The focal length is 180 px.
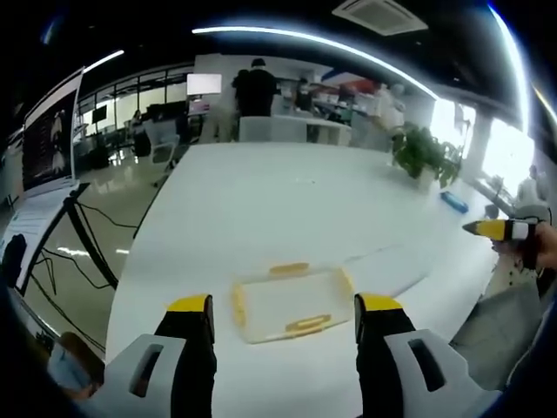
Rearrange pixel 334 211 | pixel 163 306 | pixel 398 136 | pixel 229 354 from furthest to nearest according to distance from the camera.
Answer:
pixel 398 136 > pixel 334 211 > pixel 163 306 > pixel 229 354

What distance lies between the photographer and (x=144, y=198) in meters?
1.960

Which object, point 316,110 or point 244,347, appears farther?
point 316,110

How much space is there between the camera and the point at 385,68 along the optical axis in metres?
2.903

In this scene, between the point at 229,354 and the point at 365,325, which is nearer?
the point at 365,325

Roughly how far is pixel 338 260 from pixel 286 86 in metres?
4.605

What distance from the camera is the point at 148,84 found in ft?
9.514

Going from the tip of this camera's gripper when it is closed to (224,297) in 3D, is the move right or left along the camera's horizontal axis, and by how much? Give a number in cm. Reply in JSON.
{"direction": "left", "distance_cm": 8.9}

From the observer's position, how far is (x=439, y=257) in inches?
13.62

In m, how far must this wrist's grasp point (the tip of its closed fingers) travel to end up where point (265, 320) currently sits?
0.150

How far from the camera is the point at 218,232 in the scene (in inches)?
15.17

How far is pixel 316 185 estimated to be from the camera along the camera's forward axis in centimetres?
64.2

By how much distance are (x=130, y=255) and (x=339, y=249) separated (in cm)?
45.4

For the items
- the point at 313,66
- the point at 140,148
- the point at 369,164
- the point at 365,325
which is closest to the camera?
the point at 365,325

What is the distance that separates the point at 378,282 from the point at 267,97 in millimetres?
2216

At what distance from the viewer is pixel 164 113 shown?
3.017 meters

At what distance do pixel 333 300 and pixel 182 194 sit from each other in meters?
0.516

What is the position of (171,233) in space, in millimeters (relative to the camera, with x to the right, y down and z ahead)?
(-259, 53, 366)

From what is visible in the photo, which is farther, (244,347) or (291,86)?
(291,86)

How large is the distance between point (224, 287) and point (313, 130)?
3754mm

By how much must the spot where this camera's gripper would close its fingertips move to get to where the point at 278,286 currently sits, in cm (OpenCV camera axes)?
(-0.7, 7.2, 16.0)

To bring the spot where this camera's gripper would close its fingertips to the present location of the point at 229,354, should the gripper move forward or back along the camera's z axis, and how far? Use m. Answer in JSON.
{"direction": "forward", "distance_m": 0.053}

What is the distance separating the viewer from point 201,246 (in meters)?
0.344

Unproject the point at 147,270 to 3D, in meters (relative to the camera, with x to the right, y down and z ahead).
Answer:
(-0.260, 0.113, 0.269)

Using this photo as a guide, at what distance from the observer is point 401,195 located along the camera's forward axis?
649mm

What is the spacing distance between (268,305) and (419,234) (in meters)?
0.456

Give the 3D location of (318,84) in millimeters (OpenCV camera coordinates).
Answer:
(860, -3078, 3709)
